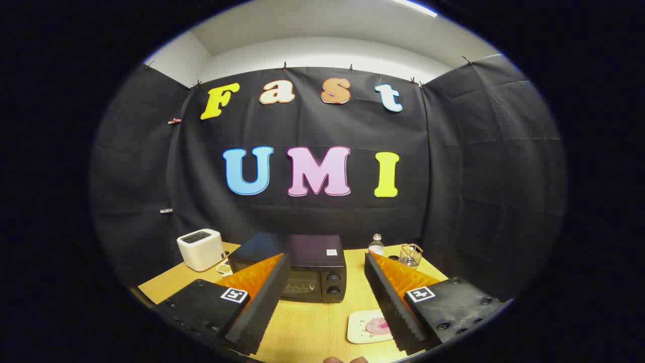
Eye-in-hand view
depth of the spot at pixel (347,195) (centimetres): 95.0
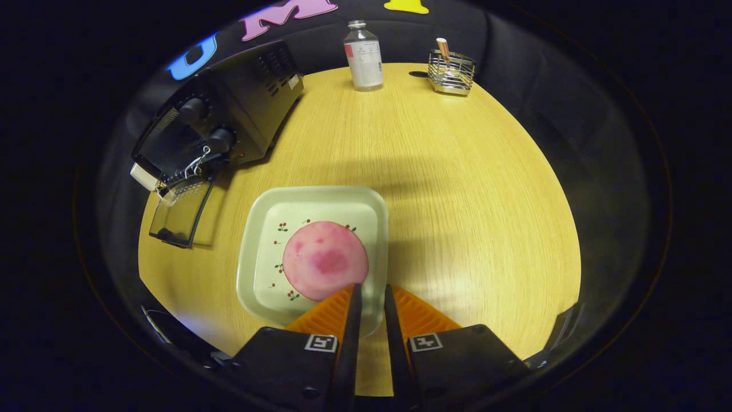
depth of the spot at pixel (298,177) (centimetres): 21.1
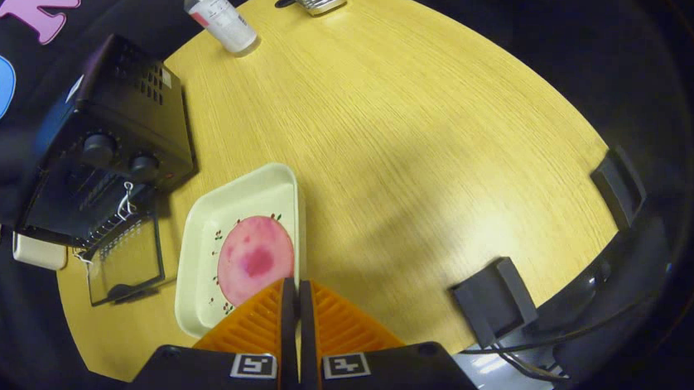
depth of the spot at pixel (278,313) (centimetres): 10.9
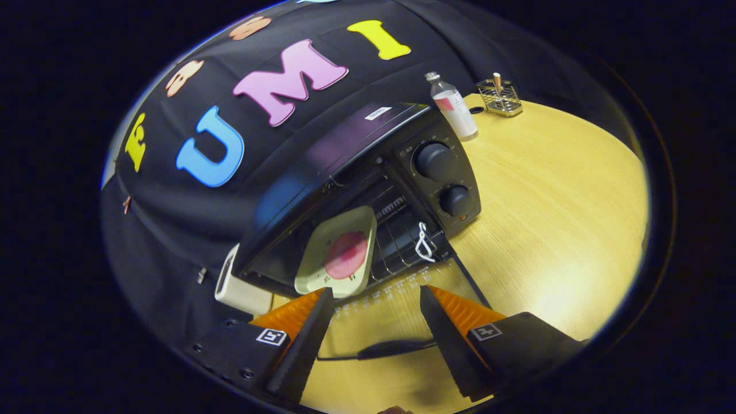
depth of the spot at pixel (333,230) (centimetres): 27.1
